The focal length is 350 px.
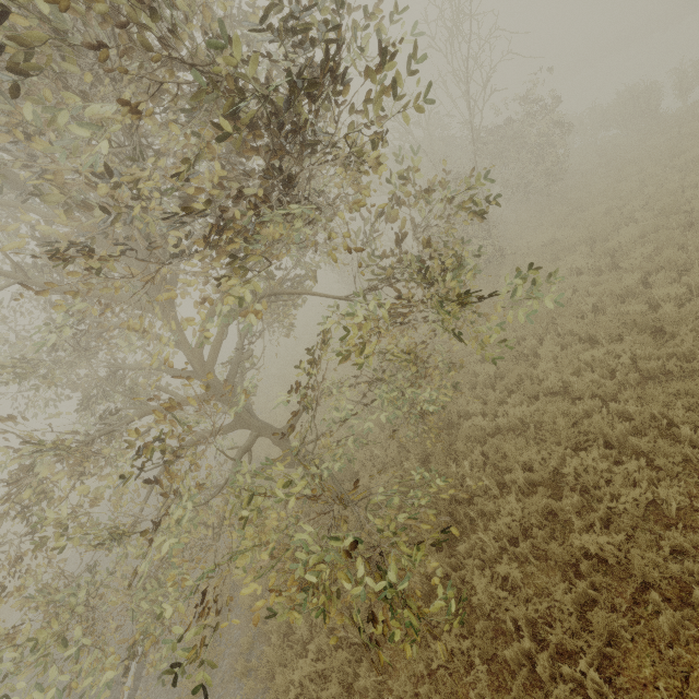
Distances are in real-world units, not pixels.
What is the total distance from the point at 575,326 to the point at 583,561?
19.4 ft

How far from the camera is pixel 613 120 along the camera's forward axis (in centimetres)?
1898

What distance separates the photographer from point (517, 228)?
15734mm

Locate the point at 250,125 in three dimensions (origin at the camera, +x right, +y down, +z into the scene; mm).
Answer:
(-921, -2092, 3258)

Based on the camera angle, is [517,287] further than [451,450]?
No

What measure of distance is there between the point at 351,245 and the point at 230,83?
51.7 feet

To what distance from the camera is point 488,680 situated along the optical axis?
16.3 feet

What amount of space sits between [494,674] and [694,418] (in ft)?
16.6

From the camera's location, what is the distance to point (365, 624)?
6090mm

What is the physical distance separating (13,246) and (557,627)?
825 centimetres

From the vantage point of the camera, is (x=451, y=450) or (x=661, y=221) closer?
(x=451, y=450)

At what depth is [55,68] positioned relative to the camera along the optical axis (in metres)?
3.45

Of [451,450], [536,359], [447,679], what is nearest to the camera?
[447,679]

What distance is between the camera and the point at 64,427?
92.3 feet

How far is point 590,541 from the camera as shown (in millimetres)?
4996

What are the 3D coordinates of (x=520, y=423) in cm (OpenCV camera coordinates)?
(395, 170, 808)

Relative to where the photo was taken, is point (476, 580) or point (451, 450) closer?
point (476, 580)

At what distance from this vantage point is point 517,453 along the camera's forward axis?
7055 millimetres

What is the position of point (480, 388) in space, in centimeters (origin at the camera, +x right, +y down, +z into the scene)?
(352, 104, 941)

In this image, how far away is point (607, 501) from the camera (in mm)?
5637

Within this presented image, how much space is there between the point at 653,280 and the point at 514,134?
10653 millimetres

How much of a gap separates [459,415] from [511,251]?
7863 millimetres

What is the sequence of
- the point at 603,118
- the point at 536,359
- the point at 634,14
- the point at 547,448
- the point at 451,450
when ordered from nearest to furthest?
1. the point at 547,448
2. the point at 451,450
3. the point at 536,359
4. the point at 603,118
5. the point at 634,14
